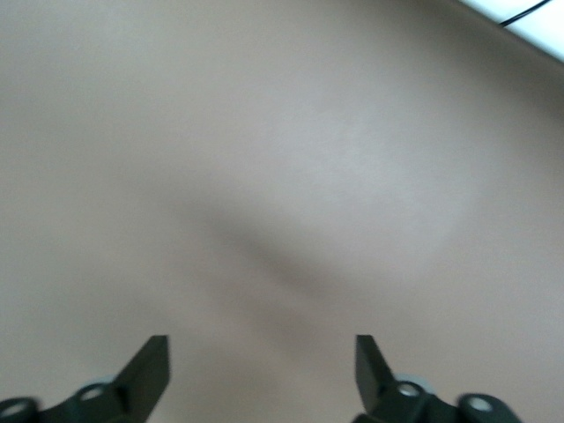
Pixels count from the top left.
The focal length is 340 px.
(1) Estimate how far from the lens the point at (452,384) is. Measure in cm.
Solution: approx. 45.9 centimetres
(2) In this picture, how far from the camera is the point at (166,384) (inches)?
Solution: approx. 6.1 inches
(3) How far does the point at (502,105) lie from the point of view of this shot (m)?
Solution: approx. 0.419 metres
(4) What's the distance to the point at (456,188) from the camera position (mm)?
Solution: approx. 434 millimetres
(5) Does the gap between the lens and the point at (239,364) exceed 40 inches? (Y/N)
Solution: N
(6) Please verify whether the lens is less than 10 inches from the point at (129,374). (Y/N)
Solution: Y
